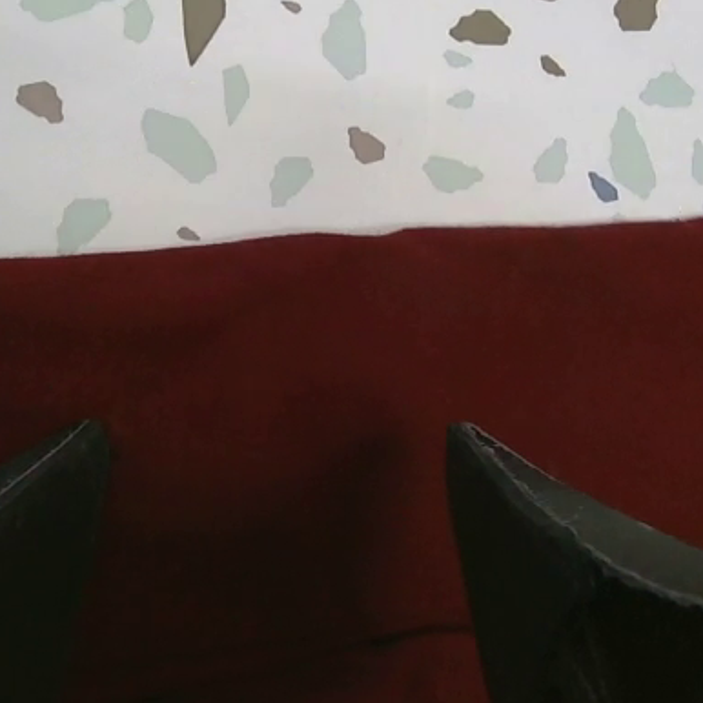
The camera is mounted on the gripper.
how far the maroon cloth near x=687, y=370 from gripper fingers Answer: 12 cm, roughly.
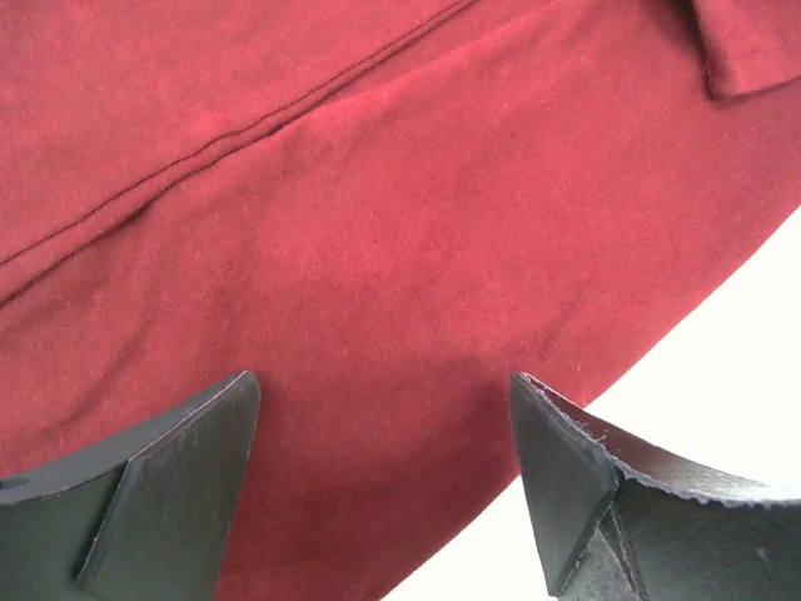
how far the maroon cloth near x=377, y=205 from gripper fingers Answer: 6 cm, roughly.
